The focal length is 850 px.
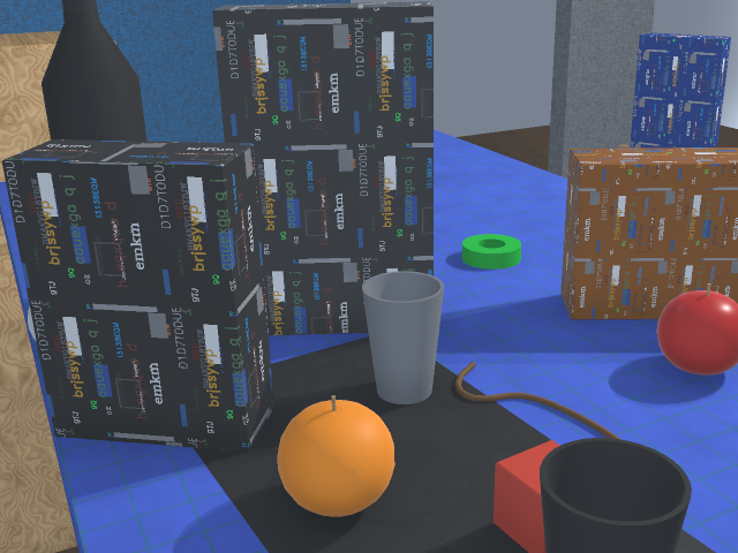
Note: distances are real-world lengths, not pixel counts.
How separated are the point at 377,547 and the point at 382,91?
1.267ft

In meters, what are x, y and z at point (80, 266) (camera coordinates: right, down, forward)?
(-0.201, -0.007, 0.598)

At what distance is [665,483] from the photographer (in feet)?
1.434

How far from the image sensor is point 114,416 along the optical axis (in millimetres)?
641

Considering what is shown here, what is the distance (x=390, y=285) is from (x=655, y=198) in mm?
272

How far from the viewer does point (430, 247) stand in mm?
783

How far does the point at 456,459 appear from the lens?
61.4 cm

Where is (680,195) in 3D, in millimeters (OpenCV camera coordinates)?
(289, -75, 776)

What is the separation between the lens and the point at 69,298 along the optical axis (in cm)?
61.0

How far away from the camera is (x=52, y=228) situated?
59.1 centimetres

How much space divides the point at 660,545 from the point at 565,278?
480 mm

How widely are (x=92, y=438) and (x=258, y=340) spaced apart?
5.84 inches

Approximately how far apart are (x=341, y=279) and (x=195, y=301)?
0.225m

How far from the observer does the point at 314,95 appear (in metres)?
0.731

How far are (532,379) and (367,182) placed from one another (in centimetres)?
22.6

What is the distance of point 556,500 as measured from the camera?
1.340ft

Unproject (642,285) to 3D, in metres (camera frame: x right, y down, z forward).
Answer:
(0.265, 0.008, 0.811)

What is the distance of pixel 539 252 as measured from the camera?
1.008 metres
